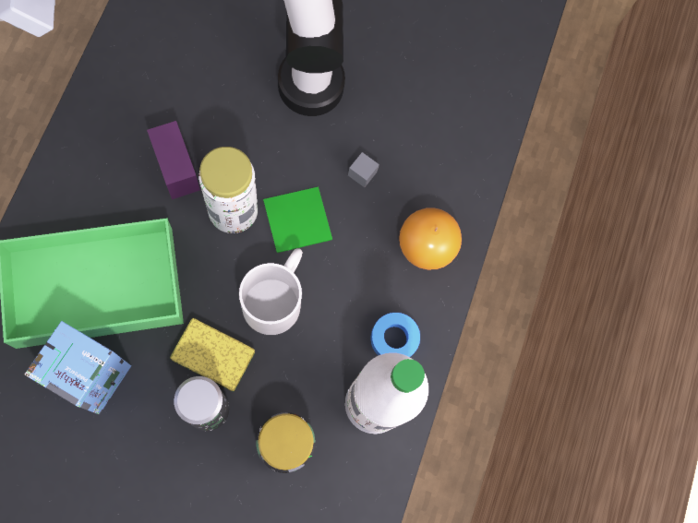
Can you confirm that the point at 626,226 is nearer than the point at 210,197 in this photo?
No

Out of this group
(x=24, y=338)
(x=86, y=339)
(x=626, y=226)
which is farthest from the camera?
(x=626, y=226)

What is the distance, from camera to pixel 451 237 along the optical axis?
1069 millimetres

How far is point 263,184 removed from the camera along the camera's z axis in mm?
1141

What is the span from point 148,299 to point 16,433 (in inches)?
8.89

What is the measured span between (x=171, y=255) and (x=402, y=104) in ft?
1.27

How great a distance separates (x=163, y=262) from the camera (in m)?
1.10

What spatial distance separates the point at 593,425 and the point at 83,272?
0.78 m

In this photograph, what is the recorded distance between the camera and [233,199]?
3.249 feet

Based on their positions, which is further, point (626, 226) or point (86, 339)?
point (626, 226)

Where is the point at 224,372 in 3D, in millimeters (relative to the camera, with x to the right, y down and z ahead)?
(-154, 138, 1048)

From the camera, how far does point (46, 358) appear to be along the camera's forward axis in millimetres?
940

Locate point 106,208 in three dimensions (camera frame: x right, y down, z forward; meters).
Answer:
(-0.320, -0.069, 1.115)

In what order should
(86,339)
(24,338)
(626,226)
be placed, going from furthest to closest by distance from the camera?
(626,226) → (24,338) → (86,339)

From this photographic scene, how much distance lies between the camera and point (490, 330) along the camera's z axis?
1.95 m

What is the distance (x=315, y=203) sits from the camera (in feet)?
3.73

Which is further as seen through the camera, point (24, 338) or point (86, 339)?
point (24, 338)

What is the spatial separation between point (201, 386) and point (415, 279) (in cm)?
33.4

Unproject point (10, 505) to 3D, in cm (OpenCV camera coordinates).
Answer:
(-40.6, 29.3, 101.3)

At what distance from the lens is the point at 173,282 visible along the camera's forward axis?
104.9 cm

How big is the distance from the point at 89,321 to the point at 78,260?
82 mm

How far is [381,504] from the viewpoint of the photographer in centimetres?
104.7

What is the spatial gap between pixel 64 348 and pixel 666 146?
101.8 centimetres
